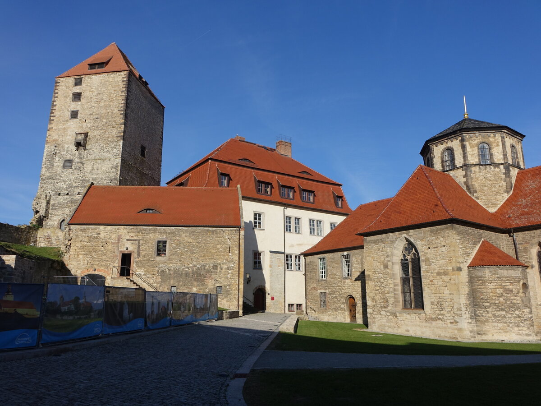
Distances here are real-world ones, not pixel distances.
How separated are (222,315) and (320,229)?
15.9 metres

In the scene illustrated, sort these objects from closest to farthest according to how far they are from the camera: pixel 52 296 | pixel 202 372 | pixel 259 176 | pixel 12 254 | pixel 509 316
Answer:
pixel 202 372, pixel 52 296, pixel 509 316, pixel 12 254, pixel 259 176

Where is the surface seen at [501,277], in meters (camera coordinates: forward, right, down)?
(16.86, 9.74, 3.13)

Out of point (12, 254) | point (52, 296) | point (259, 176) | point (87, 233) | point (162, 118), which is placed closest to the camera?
point (52, 296)

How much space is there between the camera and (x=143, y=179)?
39.1 m

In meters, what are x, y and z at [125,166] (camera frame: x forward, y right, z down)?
(35.59, -12.94, -3.23)

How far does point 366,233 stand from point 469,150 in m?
8.49

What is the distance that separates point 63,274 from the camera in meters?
25.6

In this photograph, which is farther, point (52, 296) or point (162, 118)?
point (162, 118)

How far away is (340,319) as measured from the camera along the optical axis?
2595cm

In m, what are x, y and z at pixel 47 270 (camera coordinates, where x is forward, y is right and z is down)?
(24.20, -13.52, 4.11)

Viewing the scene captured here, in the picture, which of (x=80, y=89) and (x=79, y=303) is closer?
(x=79, y=303)

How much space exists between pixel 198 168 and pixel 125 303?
22897 mm

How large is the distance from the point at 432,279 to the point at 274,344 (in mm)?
8778

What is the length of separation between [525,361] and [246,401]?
29.2 ft

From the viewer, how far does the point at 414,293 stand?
18.7m

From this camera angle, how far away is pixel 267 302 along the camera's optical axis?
3144cm

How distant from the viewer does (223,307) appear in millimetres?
25109

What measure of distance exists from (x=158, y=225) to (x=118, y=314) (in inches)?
546

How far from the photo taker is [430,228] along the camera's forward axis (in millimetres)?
18375

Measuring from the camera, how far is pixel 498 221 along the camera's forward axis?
20672 millimetres

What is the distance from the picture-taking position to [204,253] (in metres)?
25.9

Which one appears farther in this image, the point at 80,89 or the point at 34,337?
the point at 80,89
